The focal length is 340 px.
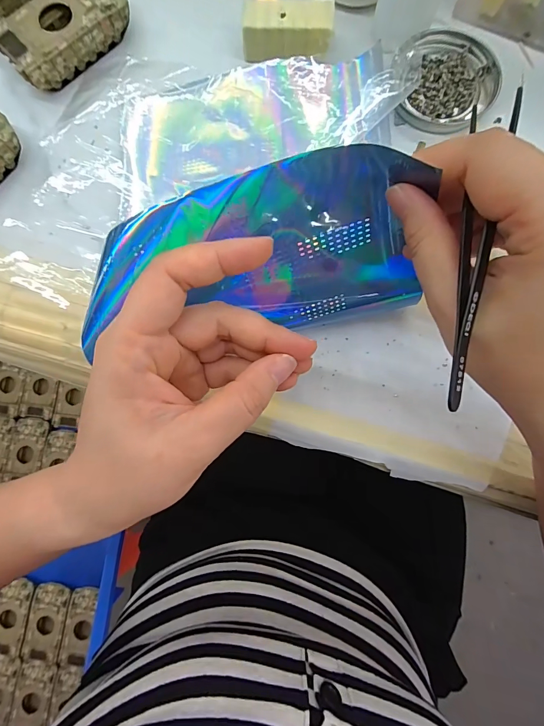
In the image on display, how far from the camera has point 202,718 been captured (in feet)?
0.516

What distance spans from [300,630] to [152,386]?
231mm

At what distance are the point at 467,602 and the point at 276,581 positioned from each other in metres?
0.997

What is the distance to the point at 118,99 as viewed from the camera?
24.8cm

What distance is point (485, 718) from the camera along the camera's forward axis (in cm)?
87.7

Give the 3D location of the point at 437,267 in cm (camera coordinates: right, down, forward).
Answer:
(7.0, -4.1, 14.5)

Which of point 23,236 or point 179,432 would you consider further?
point 23,236

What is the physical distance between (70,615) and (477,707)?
3.535 ft

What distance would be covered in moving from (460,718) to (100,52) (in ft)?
4.865

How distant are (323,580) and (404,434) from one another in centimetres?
16.3

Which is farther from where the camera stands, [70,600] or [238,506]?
[70,600]

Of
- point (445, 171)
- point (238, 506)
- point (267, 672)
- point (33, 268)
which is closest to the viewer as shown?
point (445, 171)

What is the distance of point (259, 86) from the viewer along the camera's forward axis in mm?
241

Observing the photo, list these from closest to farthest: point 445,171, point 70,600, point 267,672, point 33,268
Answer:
point 445,171 → point 267,672 → point 33,268 → point 70,600

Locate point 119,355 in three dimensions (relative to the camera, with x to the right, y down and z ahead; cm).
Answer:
(-5.9, -0.3, 13.1)

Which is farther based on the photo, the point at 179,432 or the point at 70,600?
the point at 70,600

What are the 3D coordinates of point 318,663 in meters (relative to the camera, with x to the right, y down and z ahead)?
(0.027, 0.177, 0.201)

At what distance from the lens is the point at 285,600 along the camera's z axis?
0.267m

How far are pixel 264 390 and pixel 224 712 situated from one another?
15.6 centimetres

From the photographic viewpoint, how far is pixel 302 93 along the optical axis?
0.235m

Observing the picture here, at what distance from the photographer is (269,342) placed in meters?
0.156

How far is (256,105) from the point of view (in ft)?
0.790

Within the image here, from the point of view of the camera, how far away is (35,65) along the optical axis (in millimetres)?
240
